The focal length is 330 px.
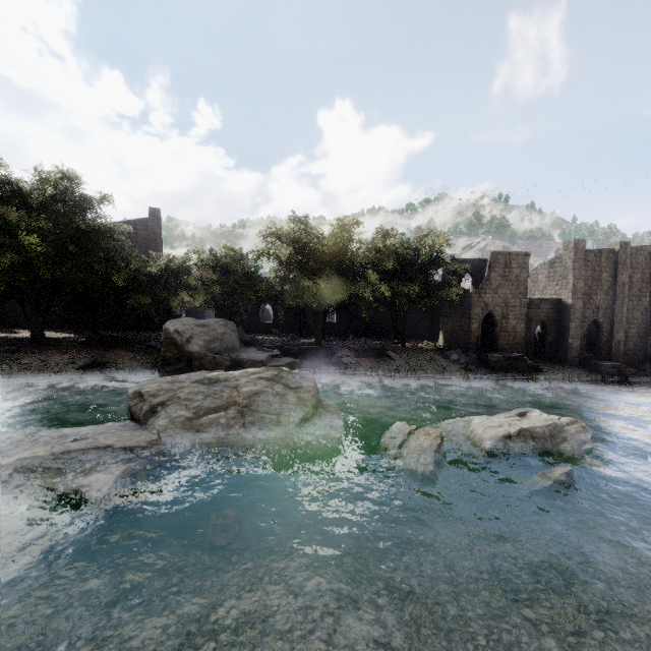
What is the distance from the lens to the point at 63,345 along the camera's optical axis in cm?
2283

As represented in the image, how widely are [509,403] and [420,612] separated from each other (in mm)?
19218

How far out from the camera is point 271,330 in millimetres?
41219

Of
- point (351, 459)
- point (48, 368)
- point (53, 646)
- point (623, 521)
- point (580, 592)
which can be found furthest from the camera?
point (48, 368)

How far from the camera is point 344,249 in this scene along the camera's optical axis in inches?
1022

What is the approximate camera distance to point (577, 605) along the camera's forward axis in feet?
22.3

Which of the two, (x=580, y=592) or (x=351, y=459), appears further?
(x=351, y=459)

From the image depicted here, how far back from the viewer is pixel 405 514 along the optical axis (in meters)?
10.0

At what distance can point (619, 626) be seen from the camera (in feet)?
20.7

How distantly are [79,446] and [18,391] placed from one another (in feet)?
32.9

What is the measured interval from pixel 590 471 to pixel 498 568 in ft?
29.2

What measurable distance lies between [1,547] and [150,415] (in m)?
5.05

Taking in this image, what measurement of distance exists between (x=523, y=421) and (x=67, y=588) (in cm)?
1626

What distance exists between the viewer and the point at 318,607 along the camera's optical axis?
6.60m

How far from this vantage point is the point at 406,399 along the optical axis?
21781mm

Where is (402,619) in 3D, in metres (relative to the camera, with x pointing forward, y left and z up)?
(6.39, -1.51, -5.78)

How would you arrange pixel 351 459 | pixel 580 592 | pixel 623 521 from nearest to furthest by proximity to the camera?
1. pixel 580 592
2. pixel 623 521
3. pixel 351 459

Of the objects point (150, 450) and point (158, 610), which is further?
point (150, 450)

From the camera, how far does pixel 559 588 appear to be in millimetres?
7266

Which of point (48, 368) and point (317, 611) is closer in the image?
point (317, 611)

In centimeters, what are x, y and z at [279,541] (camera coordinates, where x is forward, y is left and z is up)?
(855, 122, -568)

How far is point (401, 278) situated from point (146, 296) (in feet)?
71.6

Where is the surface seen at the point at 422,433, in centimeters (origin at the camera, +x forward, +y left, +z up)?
(1282, -383, -427)
